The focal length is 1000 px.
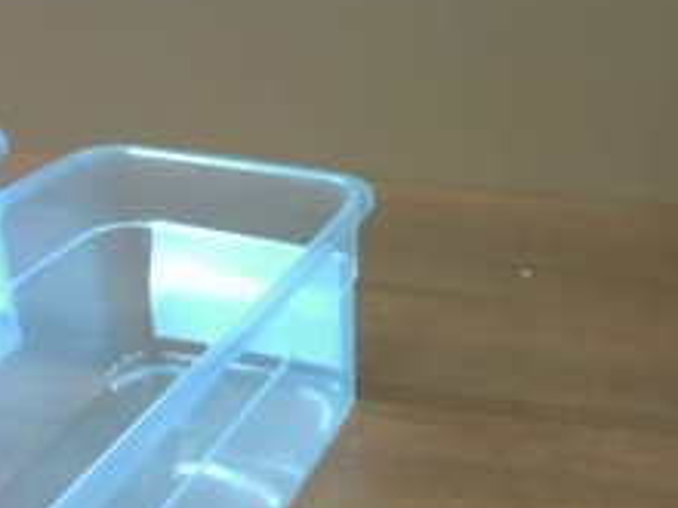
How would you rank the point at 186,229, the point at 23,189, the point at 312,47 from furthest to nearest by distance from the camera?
the point at 312,47 → the point at 186,229 → the point at 23,189

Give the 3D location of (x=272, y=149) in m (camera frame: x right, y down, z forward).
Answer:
(-0.038, -0.066, 0.666)

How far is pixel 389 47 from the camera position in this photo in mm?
609

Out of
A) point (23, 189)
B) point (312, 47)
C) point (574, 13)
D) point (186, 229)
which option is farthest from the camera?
point (312, 47)

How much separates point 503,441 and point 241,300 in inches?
5.07

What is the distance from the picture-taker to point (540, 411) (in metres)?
0.43

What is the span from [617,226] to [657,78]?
3.56 inches

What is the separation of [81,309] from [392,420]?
142mm

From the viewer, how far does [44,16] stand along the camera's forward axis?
669mm

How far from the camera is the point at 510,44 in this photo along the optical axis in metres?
0.58

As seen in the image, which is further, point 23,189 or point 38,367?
point 38,367

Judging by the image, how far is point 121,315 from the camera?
0.47 m

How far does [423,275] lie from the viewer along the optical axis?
53.7cm

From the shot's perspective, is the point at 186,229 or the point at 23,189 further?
the point at 186,229

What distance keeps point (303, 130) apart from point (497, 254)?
16.5 centimetres

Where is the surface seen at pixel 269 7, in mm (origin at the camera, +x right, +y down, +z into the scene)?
(-37, -145, 619)

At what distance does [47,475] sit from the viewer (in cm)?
41.4

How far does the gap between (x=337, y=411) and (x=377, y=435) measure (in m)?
0.02

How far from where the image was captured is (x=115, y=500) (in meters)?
0.26

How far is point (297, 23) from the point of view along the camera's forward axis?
2.033ft

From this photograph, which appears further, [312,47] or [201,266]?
[312,47]

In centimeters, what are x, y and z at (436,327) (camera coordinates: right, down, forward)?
(4.8, 3.6, 49.1)

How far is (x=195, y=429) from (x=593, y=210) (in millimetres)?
367
